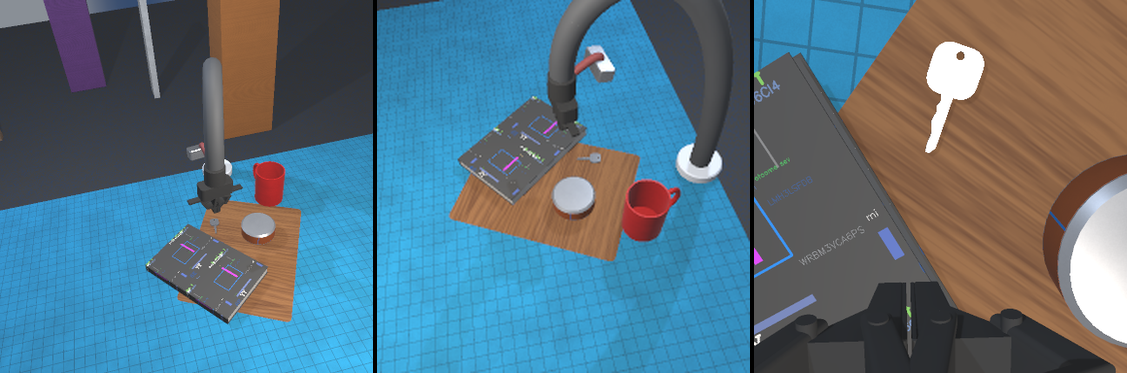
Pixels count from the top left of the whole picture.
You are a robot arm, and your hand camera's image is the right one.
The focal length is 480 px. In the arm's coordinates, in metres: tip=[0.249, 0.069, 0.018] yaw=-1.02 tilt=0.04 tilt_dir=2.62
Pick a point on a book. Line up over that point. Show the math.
Book: at (758, 224)
Spot straight below the gripper: (913, 197)
Offset right in the picture ≈ -0.070 m
Offset up in the picture ≈ -0.005 m
Picture right, in the arm's axes = (cos(yaw), sin(yaw)) = (cos(-1.02), sin(-1.02)) = (0.523, -0.852)
Picture up, in the arm's axes = (-sin(yaw), cos(yaw)) = (0.852, 0.523)
Move = offset right × picture right + offset up × picture up = -0.070 × (0.523, -0.852) + (-0.005) × (0.852, 0.523) = (-0.041, 0.057) m
Goal = tip + move = (0.249, 0.069) + (-0.041, 0.057) = (0.208, 0.126) m
Length of the move = √((-0.041)² + 0.057²) = 0.070 m
Lined up already (within 0.02 m)? 0.070 ≥ 0.02, so no
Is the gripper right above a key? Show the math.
Key: at (951, 81)
Spot straight below the gripper: (913, 197)
Offset right in the picture ≈ 0.018 m
Offset up in the picture ≈ 0.056 m
Picture right, in the arm's axes = (cos(yaw), sin(yaw)) = (cos(-1.02), sin(-1.02)) = (0.523, -0.852)
Picture up, in the arm's axes = (-sin(yaw), cos(yaw)) = (0.852, 0.523)
Move = offset right × picture right + offset up × picture up = 0.018 × (0.523, -0.852) + 0.056 × (0.852, 0.523) = (0.057, 0.014) m
Goal = tip + move = (0.249, 0.069) + (0.057, 0.014) = (0.306, 0.083) m
Length of the move = √(0.057² + 0.014²) = 0.059 m
Lined up (within 0.02 m)? 0.059 ≥ 0.02, so no
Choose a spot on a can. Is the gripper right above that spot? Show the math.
Can: at (1125, 250)
Spot straight below the gripper: (913, 197)
Offset right in the picture ≈ 0.090 m
Offset up in the picture ≈ -0.014 m
Picture right, in the arm's axes = (cos(yaw), sin(yaw)) = (cos(-1.02), sin(-1.02)) = (0.523, -0.852)
Picture up, in the arm's axes = (-sin(yaw), cos(yaw)) = (0.852, 0.523)
Move = offset right × picture right + offset up × picture up = 0.090 × (0.523, -0.852) + (-0.014) × (0.852, 0.523) = (0.035, -0.084) m
Goal = tip + move = (0.249, 0.069) + (0.035, -0.084) = (0.284, -0.015) m
Length of the move = √(0.035² + (-0.084)²) = 0.091 m
Lined up (within 0.02 m)? 0.091 ≥ 0.02, so no
